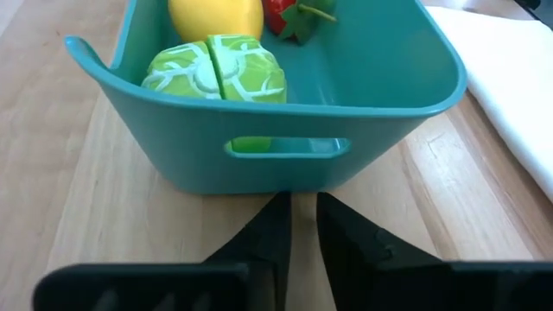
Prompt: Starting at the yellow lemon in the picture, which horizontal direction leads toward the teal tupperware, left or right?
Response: right

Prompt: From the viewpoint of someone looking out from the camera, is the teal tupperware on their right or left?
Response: right

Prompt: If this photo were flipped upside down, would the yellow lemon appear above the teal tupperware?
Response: no

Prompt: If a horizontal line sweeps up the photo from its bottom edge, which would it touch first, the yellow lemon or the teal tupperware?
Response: the teal tupperware

